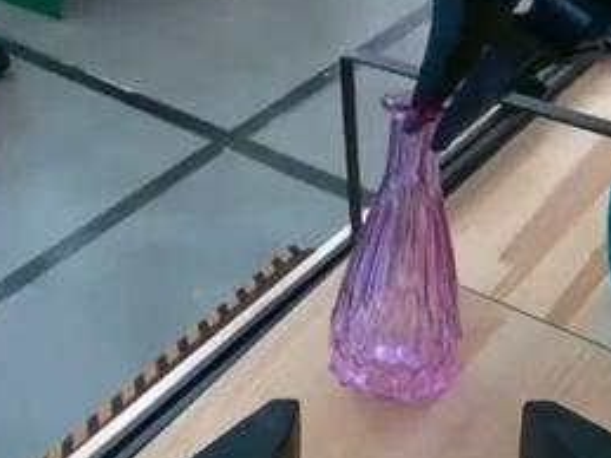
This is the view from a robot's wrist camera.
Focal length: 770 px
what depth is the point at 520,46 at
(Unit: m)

0.298 meters

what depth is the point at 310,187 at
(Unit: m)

2.120 meters

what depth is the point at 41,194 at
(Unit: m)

2.219 meters

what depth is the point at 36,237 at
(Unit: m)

2.068 meters

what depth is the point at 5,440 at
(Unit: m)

1.546 meters

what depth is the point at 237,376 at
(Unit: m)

0.424 meters

